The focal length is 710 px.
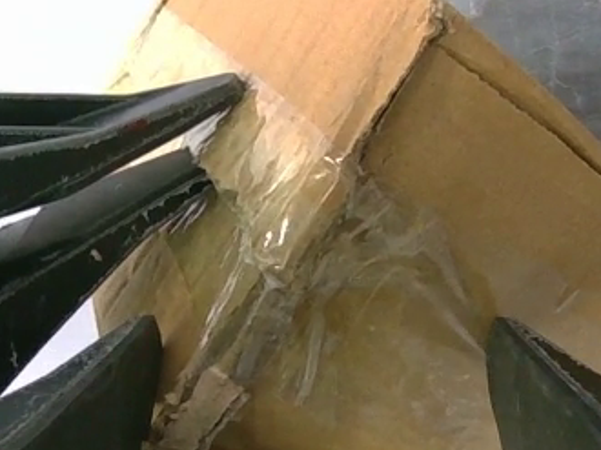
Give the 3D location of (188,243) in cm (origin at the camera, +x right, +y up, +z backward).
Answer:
(-2.5, -0.4, -16.1)

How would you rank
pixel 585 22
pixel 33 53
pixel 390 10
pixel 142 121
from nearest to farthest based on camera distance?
pixel 390 10 → pixel 142 121 → pixel 585 22 → pixel 33 53

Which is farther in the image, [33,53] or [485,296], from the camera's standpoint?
[33,53]

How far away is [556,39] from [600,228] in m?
0.15

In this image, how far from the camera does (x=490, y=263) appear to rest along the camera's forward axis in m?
0.14

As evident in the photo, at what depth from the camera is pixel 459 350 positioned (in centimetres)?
14.3

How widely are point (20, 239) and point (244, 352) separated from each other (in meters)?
0.07

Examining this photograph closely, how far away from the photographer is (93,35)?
619 millimetres

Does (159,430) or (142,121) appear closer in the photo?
(159,430)

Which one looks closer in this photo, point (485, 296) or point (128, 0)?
point (485, 296)

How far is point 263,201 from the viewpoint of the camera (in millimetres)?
136

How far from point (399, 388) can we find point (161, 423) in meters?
0.05

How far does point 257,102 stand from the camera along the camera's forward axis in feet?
0.52

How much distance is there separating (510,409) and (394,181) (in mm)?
45

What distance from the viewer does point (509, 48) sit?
29.5 cm

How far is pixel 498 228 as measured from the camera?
13.5cm

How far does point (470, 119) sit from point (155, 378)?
7.6 centimetres

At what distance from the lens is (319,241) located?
121 mm

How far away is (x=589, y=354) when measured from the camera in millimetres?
156

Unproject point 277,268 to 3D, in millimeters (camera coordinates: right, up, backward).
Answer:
(-4, -7, -122)

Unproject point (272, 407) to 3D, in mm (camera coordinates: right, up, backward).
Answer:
(-5, -34, -135)

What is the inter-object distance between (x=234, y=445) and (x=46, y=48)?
0.55m

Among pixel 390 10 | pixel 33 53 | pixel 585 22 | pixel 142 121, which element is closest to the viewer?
pixel 390 10
